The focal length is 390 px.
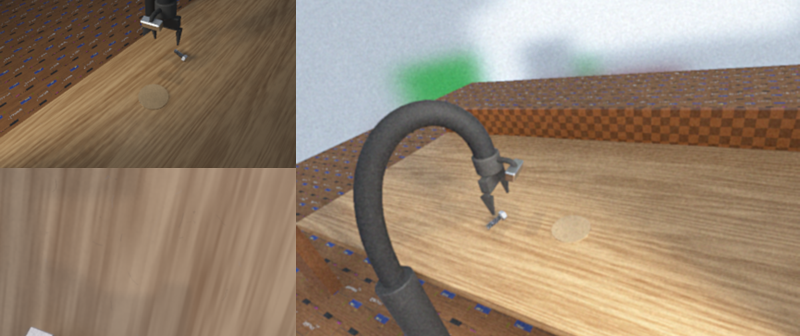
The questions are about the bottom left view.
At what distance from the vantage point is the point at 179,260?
213mm

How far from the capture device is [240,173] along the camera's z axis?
19.7 cm

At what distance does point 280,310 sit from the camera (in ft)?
0.714

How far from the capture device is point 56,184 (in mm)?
204

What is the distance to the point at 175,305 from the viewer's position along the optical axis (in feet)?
0.723

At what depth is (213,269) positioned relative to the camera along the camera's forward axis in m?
0.213

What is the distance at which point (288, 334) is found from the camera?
0.222 m

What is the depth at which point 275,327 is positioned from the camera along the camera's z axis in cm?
22.1
